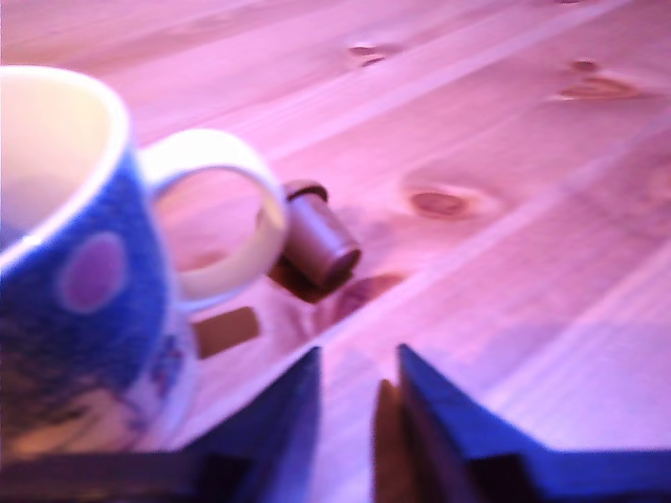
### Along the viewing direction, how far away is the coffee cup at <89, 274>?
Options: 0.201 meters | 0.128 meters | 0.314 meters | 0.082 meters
0.082 meters

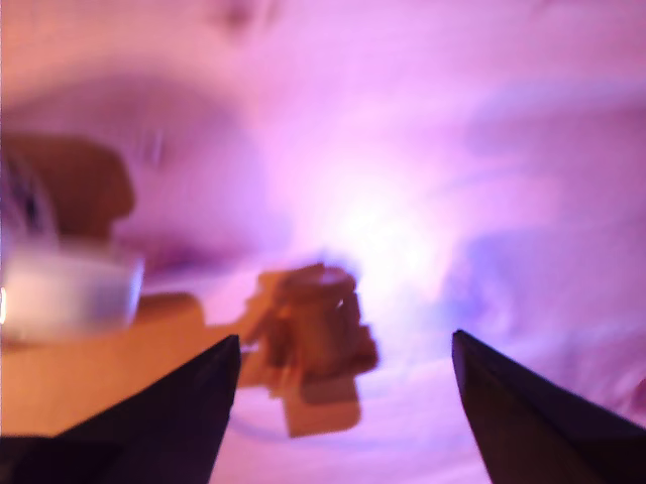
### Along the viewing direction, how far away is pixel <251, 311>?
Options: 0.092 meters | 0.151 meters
0.151 meters

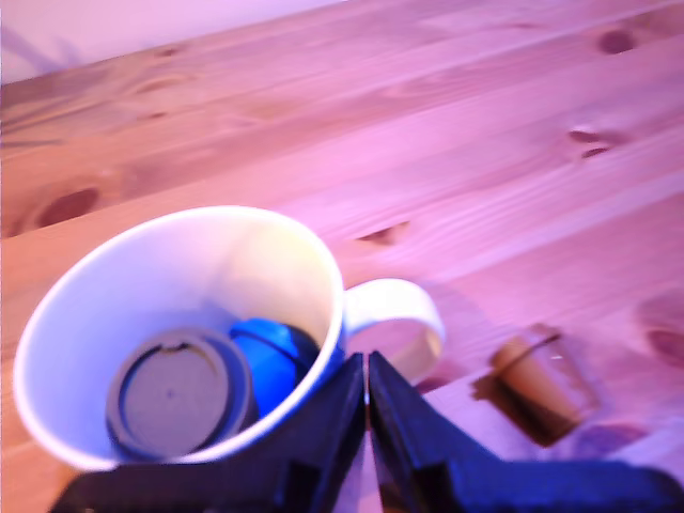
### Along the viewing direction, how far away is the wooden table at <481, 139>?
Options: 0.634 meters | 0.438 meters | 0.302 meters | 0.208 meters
0.302 meters

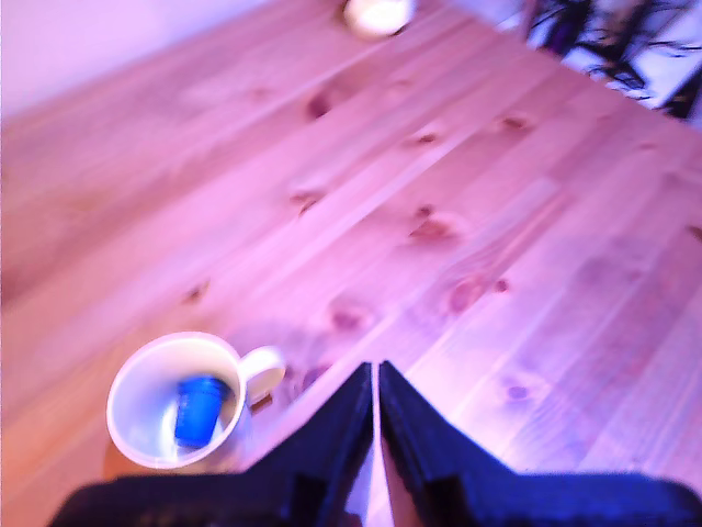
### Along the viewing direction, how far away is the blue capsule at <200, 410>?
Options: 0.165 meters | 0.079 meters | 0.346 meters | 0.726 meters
0.346 meters

